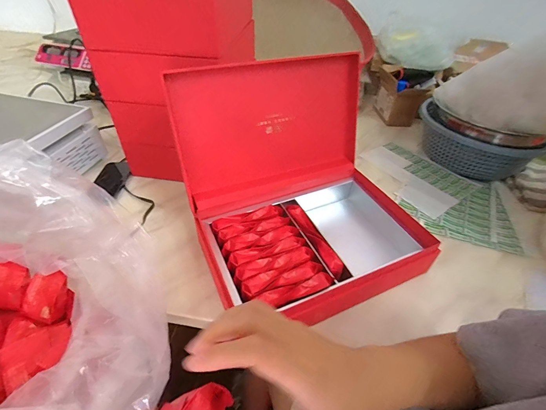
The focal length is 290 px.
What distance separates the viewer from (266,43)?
1631 millimetres

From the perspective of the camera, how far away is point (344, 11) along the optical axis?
1193mm

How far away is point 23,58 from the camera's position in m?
1.261

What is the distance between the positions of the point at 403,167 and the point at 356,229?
27.2 centimetres

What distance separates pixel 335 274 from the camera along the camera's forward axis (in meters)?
0.454

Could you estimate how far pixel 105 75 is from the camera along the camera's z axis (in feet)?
1.743

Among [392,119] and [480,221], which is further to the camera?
[392,119]

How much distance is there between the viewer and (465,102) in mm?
795

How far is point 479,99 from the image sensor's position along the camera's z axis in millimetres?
766

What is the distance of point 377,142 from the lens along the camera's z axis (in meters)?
0.966

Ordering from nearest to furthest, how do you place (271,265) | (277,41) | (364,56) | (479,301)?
(271,265) < (479,301) < (364,56) < (277,41)

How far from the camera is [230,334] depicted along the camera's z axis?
196mm

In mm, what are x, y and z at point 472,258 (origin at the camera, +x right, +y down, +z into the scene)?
(396, 107, 578)

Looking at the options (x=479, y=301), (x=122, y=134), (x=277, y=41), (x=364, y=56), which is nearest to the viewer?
(x=479, y=301)

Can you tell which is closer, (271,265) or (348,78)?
(271,265)

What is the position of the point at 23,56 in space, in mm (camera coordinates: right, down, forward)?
(-1081, -642, 1260)

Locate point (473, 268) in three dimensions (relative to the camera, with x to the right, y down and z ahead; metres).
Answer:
(0.388, 0.123, 0.562)

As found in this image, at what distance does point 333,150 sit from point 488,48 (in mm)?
1262

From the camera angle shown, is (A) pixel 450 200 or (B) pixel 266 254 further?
(A) pixel 450 200

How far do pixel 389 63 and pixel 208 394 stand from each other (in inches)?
46.11

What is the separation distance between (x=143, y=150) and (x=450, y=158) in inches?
30.11

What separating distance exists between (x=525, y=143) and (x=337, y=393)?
75.6cm

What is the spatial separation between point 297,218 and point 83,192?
1.098 feet
